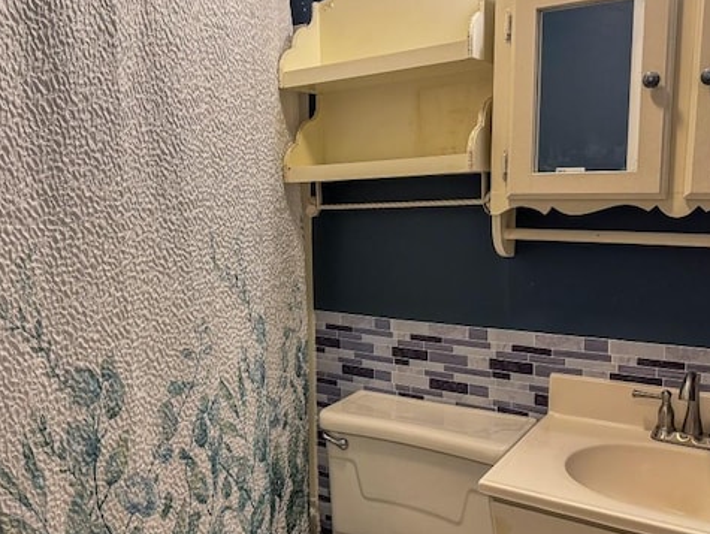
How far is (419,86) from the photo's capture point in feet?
5.53

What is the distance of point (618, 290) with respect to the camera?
1.51 metres

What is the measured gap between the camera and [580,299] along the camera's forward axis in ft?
5.11

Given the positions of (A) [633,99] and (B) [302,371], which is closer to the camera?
(A) [633,99]

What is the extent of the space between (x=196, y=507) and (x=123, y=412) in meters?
0.34

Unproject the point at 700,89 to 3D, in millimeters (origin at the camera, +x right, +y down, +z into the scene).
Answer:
(623, -322, 1240)

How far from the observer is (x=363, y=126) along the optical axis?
5.84 ft

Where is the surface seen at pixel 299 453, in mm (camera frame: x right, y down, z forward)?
(-157, 527, 1868)

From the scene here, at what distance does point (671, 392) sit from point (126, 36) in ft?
4.34

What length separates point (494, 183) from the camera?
1.47 metres

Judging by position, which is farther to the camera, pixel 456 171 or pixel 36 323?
pixel 456 171

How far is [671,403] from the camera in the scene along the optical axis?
1443 millimetres

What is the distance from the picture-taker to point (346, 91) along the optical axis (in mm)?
1791

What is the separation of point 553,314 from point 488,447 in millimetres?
351

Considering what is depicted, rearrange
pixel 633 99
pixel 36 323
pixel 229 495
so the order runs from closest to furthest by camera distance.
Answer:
pixel 36 323 → pixel 633 99 → pixel 229 495

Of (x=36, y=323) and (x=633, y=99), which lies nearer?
(x=36, y=323)

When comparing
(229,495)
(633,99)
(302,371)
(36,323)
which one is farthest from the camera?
(302,371)

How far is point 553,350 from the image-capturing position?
159 cm

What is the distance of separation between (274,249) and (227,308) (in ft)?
0.82

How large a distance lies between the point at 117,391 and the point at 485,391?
91cm

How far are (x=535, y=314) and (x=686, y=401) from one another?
366 millimetres

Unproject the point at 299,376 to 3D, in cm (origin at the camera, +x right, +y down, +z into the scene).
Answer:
(-16, 31, 186)

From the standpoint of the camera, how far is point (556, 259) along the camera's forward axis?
5.17ft
